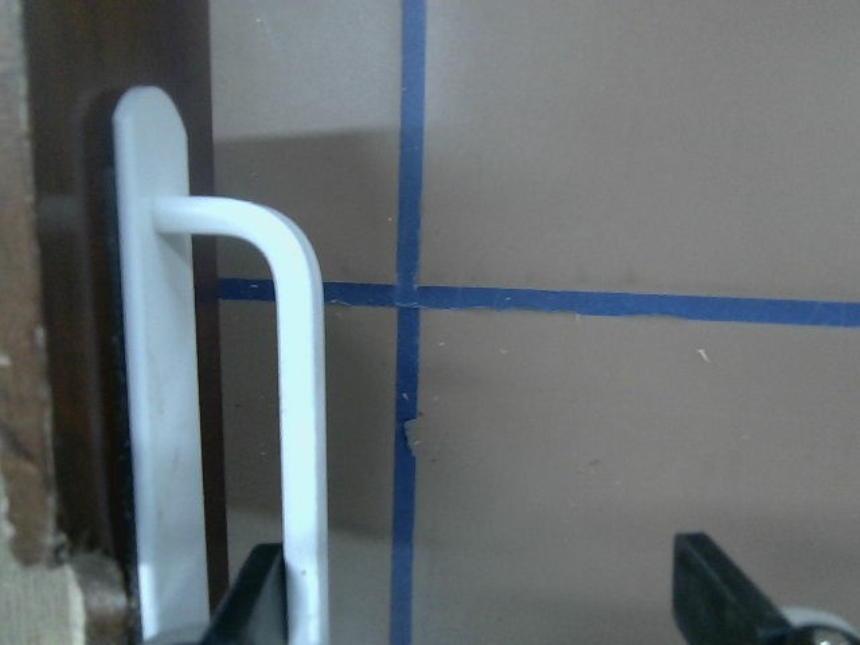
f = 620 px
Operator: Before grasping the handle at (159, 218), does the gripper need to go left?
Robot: yes
